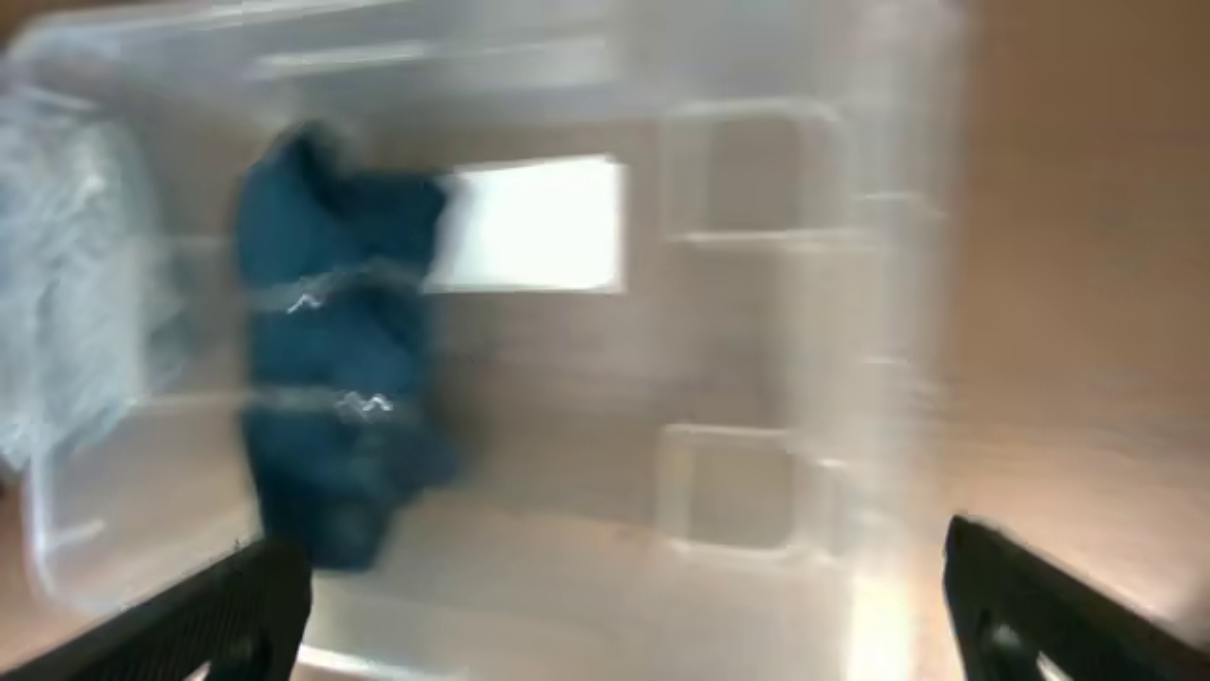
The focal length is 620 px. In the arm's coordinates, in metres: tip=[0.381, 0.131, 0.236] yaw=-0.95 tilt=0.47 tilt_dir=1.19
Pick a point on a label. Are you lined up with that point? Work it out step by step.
Label: at (539, 226)
Going straight down, the gripper lands at: (724, 385)
Offset right in the picture ≈ -0.105 m
Offset up in the picture ≈ 0.090 m
Picture right, in the arm's axes = (cos(yaw), sin(yaw)) = (cos(-0.95), sin(-0.95)) = (0.582, -0.813)
Picture up, in the arm's axes = (-sin(yaw), cos(yaw)) = (0.813, 0.582)
Move = offset right × picture right + offset up × picture up = -0.105 × (0.582, -0.813) + 0.090 × (0.813, 0.582) = (0.012, 0.138) m
Target = tip + move = (0.381, 0.131) + (0.012, 0.138) = (0.393, 0.269) m
Distance to move = √(0.012² + 0.138²) = 0.139 m
Lined up (within 0.02 m)? 0.139 ≥ 0.02, so no
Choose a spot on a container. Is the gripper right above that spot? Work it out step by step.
Container: at (889, 284)
Going straight down, the gripper lands at: (724, 385)
Offset right in the picture ≈ 0.083 m
Offset up in the picture ≈ 0.054 m
Picture right, in the arm's axes = (cos(yaw), sin(yaw)) = (cos(-0.95), sin(-0.95)) = (0.582, -0.813)
Picture up, in the arm's axes = (-sin(yaw), cos(yaw)) = (0.813, 0.582)
Move = offset right × picture right + offset up × picture up = 0.083 × (0.582, -0.813) + 0.054 × (0.813, 0.582) = (0.092, -0.036) m
Target = tip + move = (0.381, 0.131) + (0.092, -0.036) = (0.473, 0.095) m
Distance to move = √(0.092² + (-0.036)²) = 0.099 m
Lined up (within 0.02 m)? 0.099 ≥ 0.02, so no
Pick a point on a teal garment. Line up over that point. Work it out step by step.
Teal garment: at (341, 396)
Going straight down, the gripper lands at: (724, 385)
Offset right in the picture ≈ -0.196 m
Offset up in the picture ≈ -0.005 m
Picture right, in the arm's axes = (cos(yaw), sin(yaw)) = (cos(-0.95), sin(-0.95)) = (0.582, -0.813)
Picture up, in the arm's axes = (-sin(yaw), cos(yaw)) = (0.813, 0.582)
Move = offset right × picture right + offset up × picture up = -0.196 × (0.582, -0.813) + (-0.005) × (0.813, 0.582) = (-0.118, 0.156) m
Target = tip + move = (0.381, 0.131) + (-0.118, 0.156) = (0.263, 0.287) m
Distance to move = √((-0.118)² + 0.156²) = 0.196 m
Lined up before the move (within 0.02 m)? 0.196 ≥ 0.02, so no
